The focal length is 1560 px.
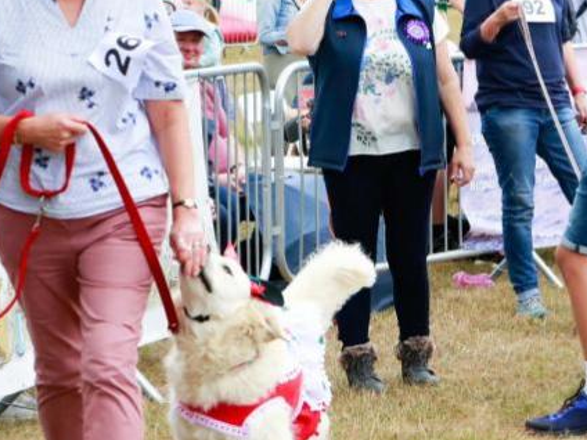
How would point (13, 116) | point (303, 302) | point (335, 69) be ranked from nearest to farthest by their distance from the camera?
1. point (13, 116)
2. point (303, 302)
3. point (335, 69)

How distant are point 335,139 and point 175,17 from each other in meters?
2.00

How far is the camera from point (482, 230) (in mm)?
8982

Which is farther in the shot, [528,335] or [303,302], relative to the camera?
[528,335]

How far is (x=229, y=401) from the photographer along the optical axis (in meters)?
4.27

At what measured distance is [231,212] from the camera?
23.1 ft

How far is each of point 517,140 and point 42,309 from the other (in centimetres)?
387

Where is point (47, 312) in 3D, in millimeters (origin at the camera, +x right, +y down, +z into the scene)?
(-631, 236, 4086)

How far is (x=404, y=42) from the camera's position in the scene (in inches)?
242

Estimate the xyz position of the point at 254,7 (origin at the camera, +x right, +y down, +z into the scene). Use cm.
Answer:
(-63, -341, 2509)

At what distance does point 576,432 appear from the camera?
5.48 metres

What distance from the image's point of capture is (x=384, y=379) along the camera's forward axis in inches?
256

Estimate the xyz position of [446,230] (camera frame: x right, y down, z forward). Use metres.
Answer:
(0.87, 0.06, 8.85)

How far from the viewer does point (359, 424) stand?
5.72 m

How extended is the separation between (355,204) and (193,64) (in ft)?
6.45

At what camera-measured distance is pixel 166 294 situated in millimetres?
3992

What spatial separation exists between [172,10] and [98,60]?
14.6 ft

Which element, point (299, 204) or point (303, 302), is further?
point (299, 204)

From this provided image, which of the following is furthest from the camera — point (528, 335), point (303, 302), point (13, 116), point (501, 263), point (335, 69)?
point (501, 263)

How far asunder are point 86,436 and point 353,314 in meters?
2.54

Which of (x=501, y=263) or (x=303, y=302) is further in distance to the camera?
(x=501, y=263)

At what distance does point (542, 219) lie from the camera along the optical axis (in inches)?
357

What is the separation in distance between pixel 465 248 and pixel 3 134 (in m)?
5.47
